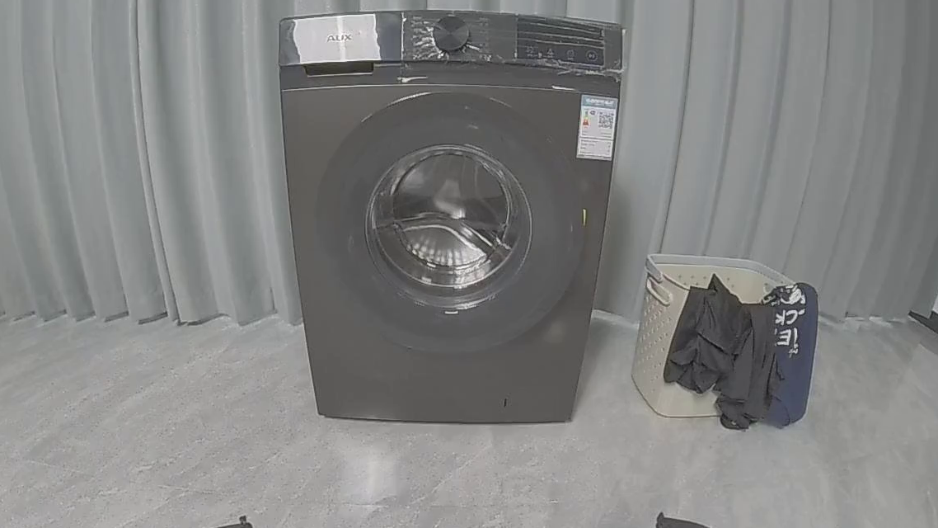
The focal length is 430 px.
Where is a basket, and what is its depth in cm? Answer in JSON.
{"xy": [663, 399], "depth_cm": 97.1}
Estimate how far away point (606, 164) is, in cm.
71.1
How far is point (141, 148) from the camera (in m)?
1.102
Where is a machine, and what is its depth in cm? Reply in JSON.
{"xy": [448, 143], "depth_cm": 70.0}
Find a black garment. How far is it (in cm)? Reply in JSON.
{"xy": [723, 346], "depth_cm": 78.8}
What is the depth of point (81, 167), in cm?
114.2
